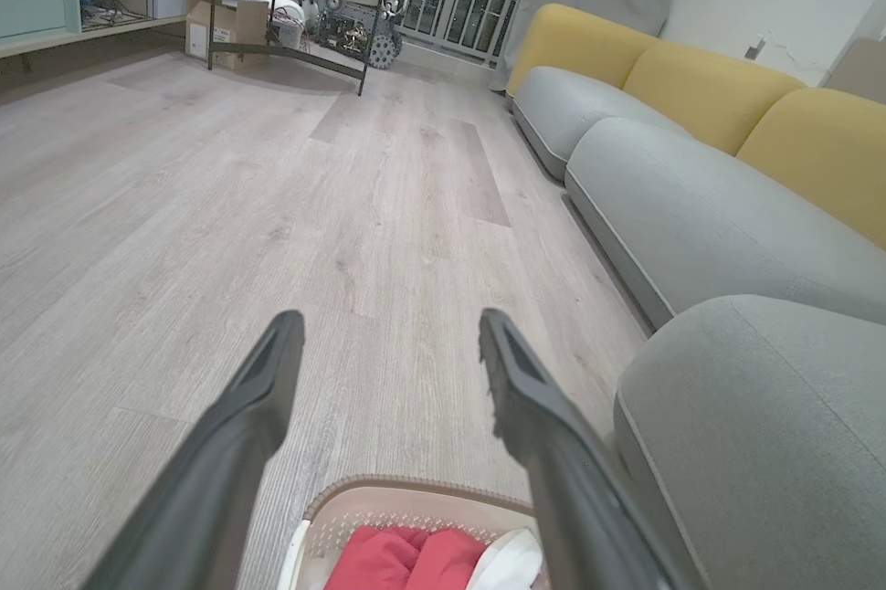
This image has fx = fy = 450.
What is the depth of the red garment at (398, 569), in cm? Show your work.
Actual size: about 14.1 cm
Opposite edges: (334, 569), (473, 569)
Apparent size = 473 - 334 = 139 px
Distance from the camera = focal length * actual size / apparent size = 450 * 14.1 / 139 = 45.6 cm
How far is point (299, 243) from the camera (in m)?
1.06
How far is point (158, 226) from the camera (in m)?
0.97
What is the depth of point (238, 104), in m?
1.74
